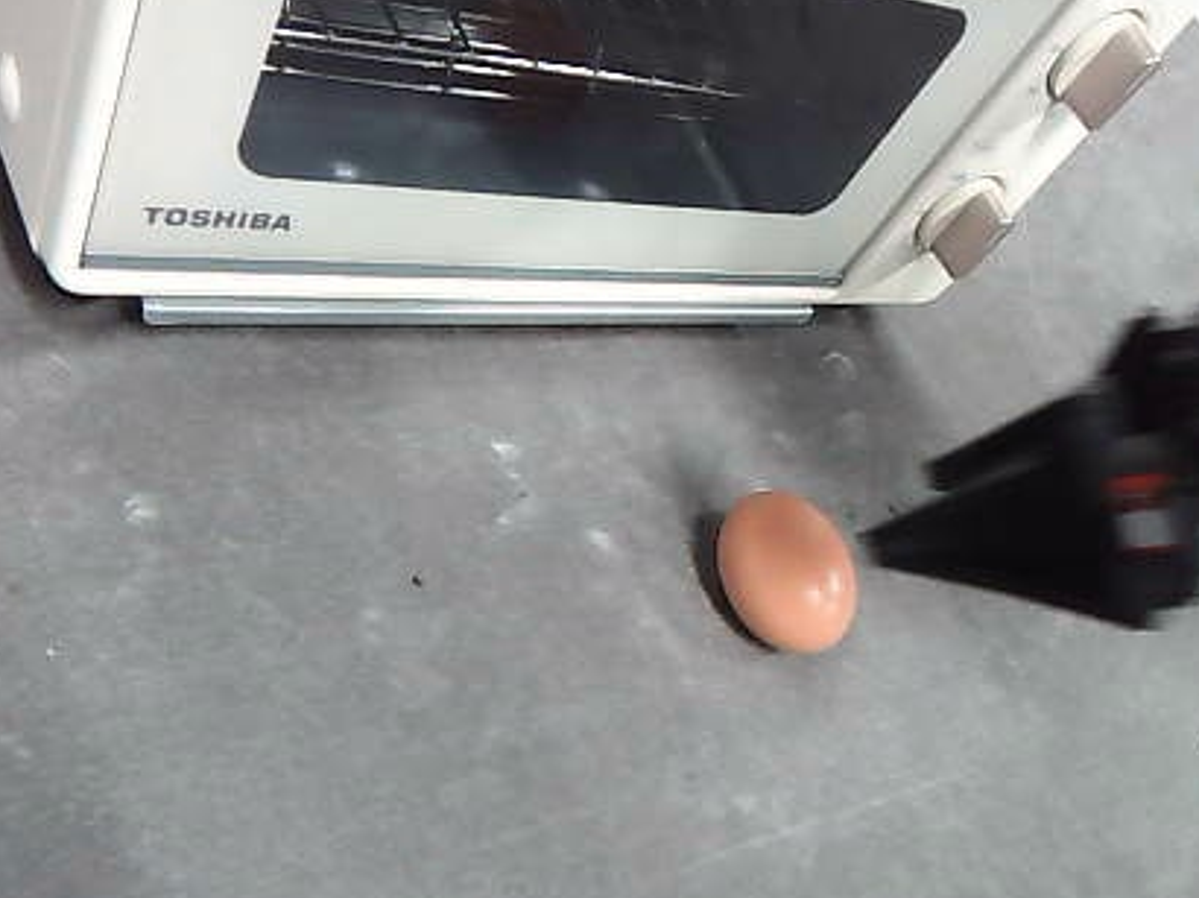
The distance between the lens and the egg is 45 cm.
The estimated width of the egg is 5 cm.
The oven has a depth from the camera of 32 cm.
